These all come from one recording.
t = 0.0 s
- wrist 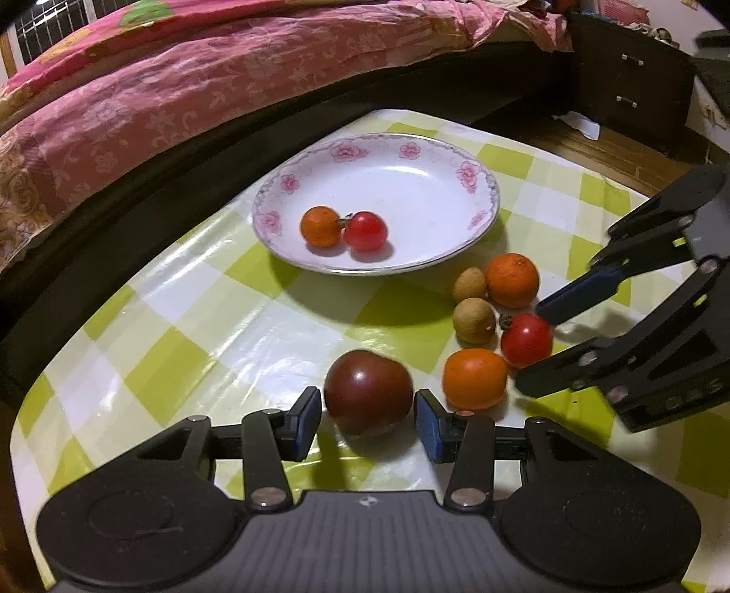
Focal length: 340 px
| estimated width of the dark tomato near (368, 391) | 3.8 cm |
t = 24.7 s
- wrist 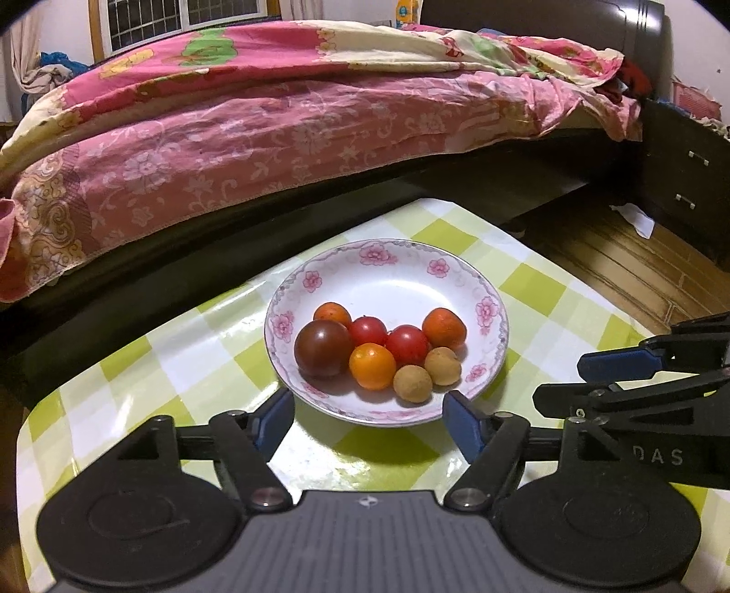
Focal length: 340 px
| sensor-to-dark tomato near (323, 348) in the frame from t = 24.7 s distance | 21.8 cm |
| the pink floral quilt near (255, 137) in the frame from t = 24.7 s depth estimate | 27.1 cm |
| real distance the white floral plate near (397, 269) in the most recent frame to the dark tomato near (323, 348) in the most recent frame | 12.6 cm |
